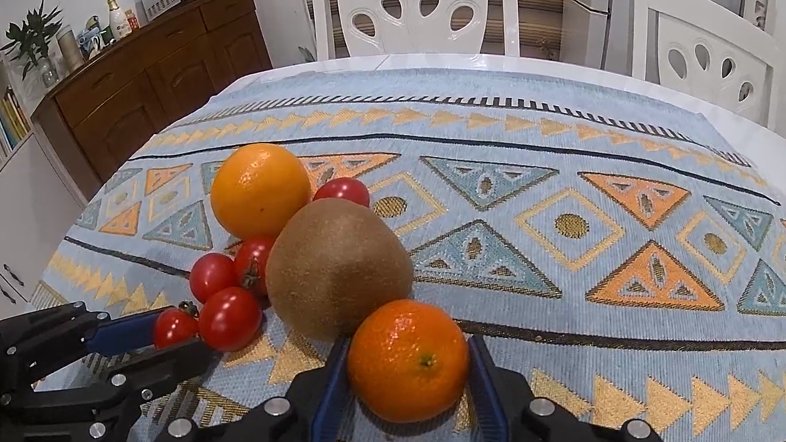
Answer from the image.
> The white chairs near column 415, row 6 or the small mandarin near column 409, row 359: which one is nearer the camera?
The small mandarin
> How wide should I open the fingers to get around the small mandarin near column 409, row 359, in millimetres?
40 millimetres
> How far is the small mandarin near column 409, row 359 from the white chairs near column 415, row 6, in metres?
0.592 metres
